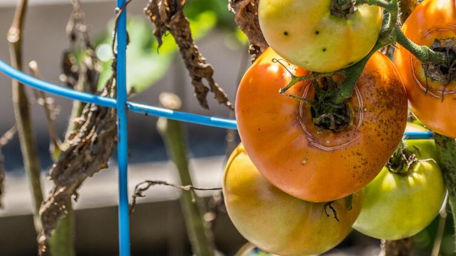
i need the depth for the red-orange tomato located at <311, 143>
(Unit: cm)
54.8 centimeters
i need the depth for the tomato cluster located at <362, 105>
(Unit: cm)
54.6 centimeters
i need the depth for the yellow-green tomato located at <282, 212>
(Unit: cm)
59.2 centimeters
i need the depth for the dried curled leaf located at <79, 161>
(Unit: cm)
70.6 centimeters
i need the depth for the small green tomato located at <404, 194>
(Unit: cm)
62.1 centimeters
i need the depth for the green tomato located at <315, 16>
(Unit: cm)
50.6 centimeters
